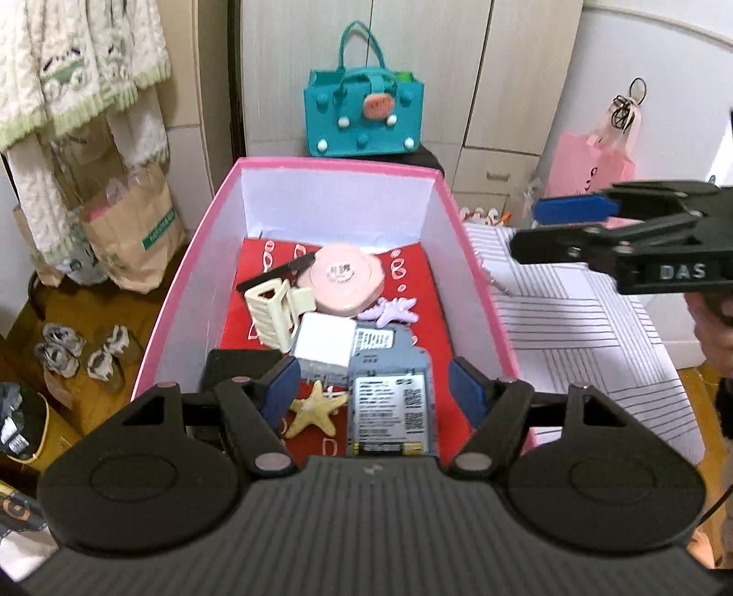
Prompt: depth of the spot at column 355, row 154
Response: Roughly 85.1 centimeters.

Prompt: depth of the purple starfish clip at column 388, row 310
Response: Roughly 29.0 centimeters.

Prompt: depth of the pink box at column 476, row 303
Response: Roughly 23.0 centimeters.

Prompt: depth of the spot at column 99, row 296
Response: Roughly 105.9 centimeters.

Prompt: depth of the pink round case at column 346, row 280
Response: Roughly 30.5 centimeters.

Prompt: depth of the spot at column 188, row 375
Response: Roughly 21.0 centimeters.

